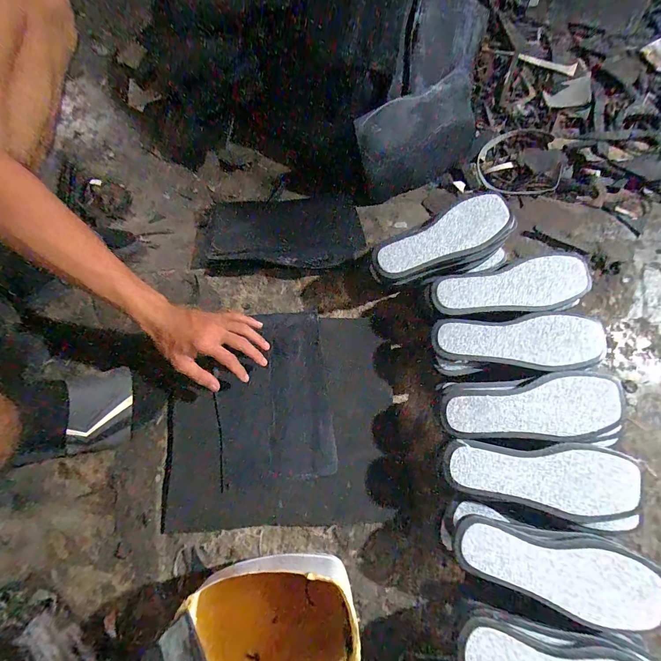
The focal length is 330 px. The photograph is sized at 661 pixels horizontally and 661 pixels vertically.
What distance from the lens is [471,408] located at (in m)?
0.441

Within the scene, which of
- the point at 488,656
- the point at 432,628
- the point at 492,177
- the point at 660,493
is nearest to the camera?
the point at 488,656

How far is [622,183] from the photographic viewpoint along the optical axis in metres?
0.697

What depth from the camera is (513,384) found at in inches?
17.93

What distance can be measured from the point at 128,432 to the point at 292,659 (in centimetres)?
36.3

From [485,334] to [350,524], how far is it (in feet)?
1.107

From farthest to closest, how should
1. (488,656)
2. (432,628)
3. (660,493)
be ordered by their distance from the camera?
(660,493) → (432,628) → (488,656)

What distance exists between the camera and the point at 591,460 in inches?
16.15

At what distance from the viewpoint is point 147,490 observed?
1.589 feet

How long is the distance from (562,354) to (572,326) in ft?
0.162

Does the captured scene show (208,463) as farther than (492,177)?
No

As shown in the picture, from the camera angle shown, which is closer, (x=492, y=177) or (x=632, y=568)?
(x=632, y=568)

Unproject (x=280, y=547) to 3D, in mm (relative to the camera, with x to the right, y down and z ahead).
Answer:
(-70, 309, 467)

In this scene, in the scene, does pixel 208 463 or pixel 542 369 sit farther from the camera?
pixel 208 463

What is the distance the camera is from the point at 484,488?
0.408m

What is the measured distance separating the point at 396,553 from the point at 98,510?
16.85 inches

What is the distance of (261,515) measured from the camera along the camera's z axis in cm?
48.4

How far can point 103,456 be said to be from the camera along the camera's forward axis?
48.6cm

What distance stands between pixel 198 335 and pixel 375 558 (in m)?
0.395

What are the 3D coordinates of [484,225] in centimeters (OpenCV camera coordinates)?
(24.0, -16.2, 51.0)

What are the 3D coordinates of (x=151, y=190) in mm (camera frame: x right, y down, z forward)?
(-399, -313, 735)

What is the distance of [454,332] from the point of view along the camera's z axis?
48.1 centimetres

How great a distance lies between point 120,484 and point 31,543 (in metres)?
0.128
